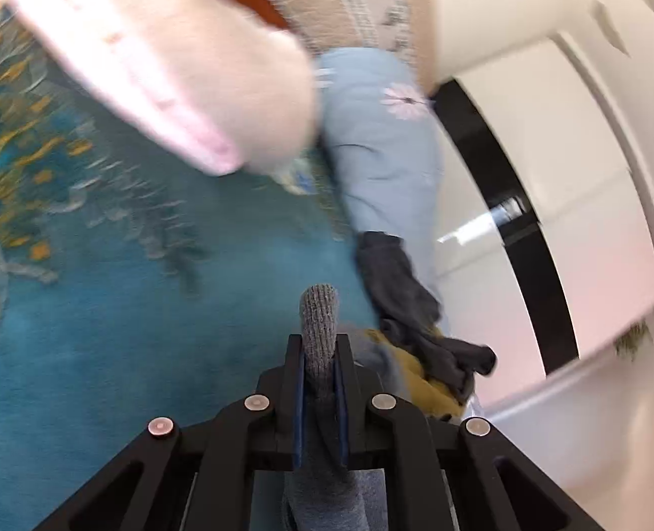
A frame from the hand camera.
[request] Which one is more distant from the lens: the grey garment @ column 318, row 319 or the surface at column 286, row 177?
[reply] As for the grey garment @ column 318, row 319 and the surface at column 286, row 177, the farther away is the surface at column 286, row 177.
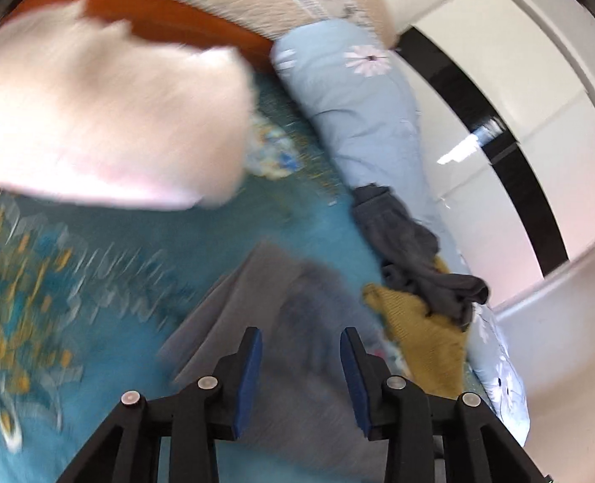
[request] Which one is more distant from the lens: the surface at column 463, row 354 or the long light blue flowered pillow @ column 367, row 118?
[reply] As for the surface at column 463, row 354 and the long light blue flowered pillow @ column 367, row 118, the farther away is the long light blue flowered pillow @ column 367, row 118.
